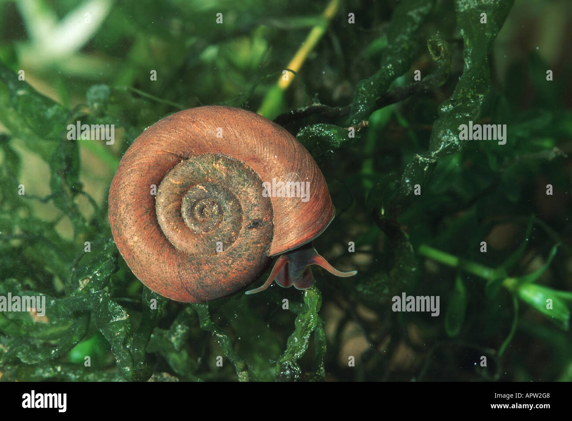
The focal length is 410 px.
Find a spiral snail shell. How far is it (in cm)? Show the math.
Location: (217, 206)
Edges: (110, 195), (331, 216)
Size in the image = √((331 - 110)² + (216 - 195)²) = 222 px
True size ≈ 2.5 cm
Depth = focal length × true size / size in the image = 410 × 2.5 / 222 = 4.6 cm
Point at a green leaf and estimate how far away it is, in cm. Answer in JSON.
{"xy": [456, 308], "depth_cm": 6.4}
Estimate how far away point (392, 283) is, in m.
0.06
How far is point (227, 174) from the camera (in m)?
0.05
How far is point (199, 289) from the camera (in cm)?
4.7
